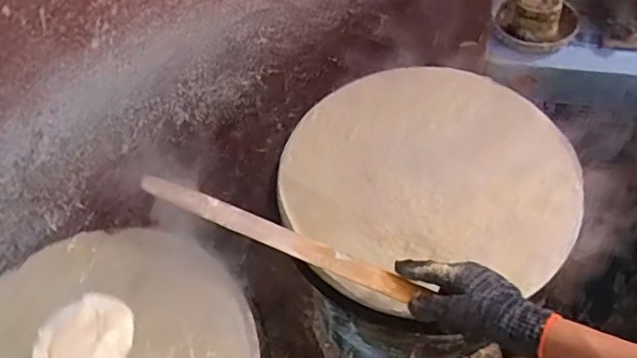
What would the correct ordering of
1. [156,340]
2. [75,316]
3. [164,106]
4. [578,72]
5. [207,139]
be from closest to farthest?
1. [75,316]
2. [156,340]
3. [578,72]
4. [164,106]
5. [207,139]

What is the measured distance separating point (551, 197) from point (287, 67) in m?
0.681

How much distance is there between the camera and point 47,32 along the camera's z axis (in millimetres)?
774

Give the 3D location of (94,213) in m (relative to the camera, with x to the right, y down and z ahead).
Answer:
(-0.438, 0.068, 1.069)

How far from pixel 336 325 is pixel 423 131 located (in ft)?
1.151

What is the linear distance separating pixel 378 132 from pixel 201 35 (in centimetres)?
41.0

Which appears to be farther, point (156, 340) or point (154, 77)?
point (154, 77)

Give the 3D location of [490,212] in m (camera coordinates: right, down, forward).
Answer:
(0.212, 0.041, 0.673)

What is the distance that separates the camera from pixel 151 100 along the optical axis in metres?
0.989

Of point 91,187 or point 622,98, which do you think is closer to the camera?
point 622,98

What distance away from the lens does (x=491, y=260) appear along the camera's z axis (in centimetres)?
63.4

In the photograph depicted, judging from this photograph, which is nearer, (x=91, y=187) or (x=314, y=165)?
(x=314, y=165)

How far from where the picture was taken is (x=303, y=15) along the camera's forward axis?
112.0 cm

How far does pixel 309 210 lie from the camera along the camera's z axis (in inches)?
27.53

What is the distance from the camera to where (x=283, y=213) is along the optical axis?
71.2 cm

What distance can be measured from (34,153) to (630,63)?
978 mm

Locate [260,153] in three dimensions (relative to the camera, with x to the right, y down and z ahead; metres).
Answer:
(-0.142, -0.063, 1.343)

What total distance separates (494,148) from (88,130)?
664mm

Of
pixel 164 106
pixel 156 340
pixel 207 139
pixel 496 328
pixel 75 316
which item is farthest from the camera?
pixel 207 139

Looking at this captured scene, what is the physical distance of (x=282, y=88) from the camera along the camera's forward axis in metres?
1.228

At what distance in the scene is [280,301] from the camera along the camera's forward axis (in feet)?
4.786

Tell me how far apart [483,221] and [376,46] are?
31.18 inches

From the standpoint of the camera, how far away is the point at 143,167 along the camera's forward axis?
42.08 inches
